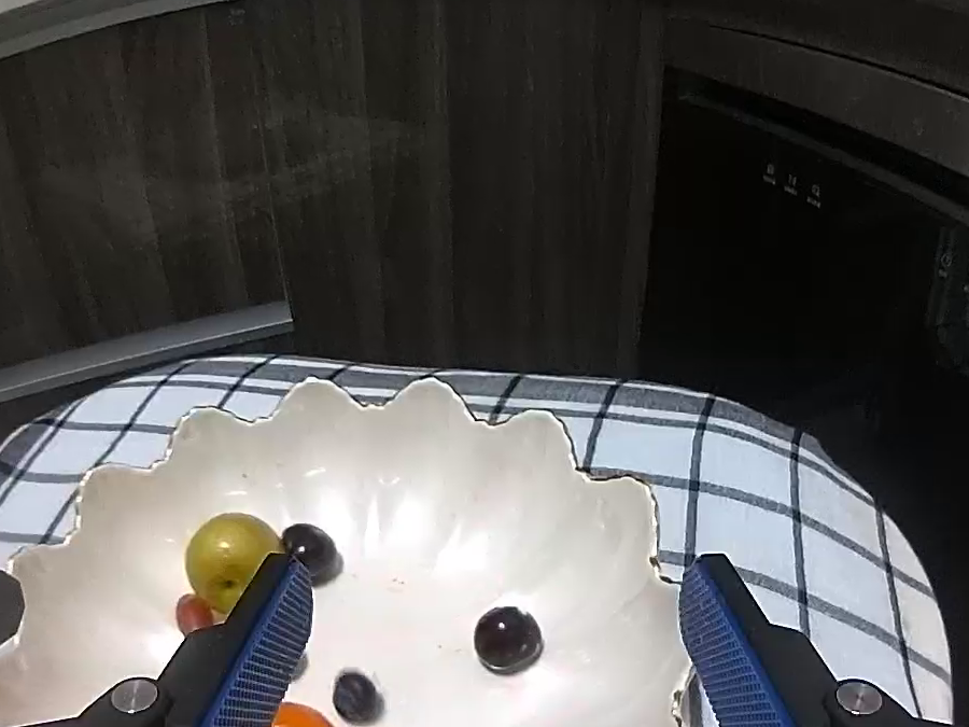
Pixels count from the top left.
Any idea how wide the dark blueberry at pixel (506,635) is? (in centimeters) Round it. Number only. 3
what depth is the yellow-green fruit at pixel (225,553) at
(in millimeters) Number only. 268
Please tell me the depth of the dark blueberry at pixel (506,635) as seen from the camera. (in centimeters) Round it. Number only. 26
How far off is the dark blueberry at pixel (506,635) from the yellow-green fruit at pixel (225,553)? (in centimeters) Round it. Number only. 13
